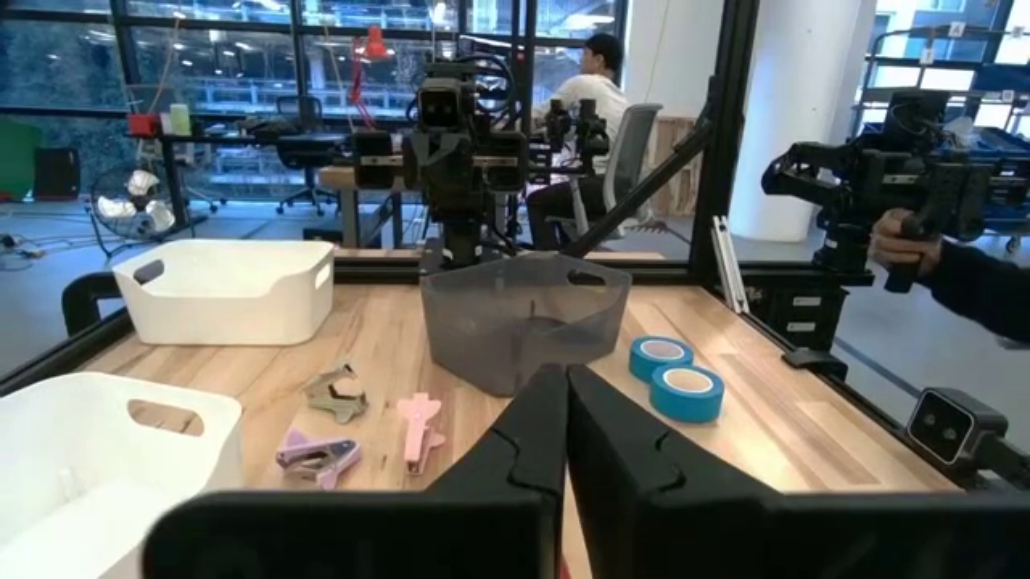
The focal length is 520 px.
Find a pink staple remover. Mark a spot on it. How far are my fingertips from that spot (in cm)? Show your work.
Where the fingertips would meet: pixel (567, 386), depth: about 11.0 cm
Pink staple remover: pixel (420, 409), depth: about 37.9 cm
Ahead = object depth - fingertip depth = 37.9 - 11.0 = 26.9 cm
Right of the fingertips: about -8.1 cm
Down from the fingertips: about 6.4 cm
Total distance = sqrt(ahead^2 + right^2 + down^2) = sqrt(26.9^2 + (-8.1)^2 + 6.4^2) = 28.8 cm
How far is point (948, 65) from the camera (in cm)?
379.3
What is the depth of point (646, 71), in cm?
409.7
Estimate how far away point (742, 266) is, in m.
0.827
